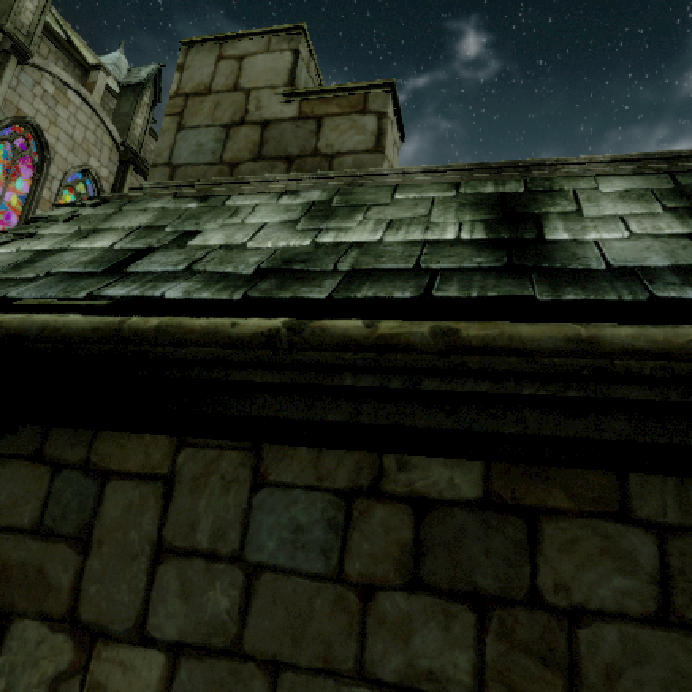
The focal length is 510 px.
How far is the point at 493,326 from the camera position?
65.9 inches

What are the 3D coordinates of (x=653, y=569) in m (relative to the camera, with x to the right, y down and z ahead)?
(0.96, 0.69, 1.59)

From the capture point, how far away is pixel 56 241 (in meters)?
3.66

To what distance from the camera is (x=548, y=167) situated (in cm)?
351

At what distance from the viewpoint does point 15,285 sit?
2927 mm

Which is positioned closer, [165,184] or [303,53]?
[165,184]

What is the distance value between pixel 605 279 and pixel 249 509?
1.74m

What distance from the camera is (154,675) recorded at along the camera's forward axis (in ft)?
6.33

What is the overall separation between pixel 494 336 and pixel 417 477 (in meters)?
0.59

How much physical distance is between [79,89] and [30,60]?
220cm

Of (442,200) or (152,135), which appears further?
(152,135)

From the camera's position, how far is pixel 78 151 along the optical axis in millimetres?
20021

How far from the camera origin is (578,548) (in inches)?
65.5

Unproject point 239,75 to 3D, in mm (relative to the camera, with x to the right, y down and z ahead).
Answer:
(-1016, -2615, 4745)

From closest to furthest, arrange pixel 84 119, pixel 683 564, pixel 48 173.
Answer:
pixel 683 564, pixel 48 173, pixel 84 119

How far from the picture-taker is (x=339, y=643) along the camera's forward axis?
179 cm

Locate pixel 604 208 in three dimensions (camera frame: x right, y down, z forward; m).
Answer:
(1.49, -0.80, 2.81)

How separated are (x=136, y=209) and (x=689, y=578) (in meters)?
4.05

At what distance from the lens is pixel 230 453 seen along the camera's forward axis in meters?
2.08

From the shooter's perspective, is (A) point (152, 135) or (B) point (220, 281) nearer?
(B) point (220, 281)

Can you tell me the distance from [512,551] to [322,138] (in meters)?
3.66

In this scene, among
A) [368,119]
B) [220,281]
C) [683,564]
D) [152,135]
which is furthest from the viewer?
[152,135]

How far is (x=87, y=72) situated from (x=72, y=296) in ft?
90.5
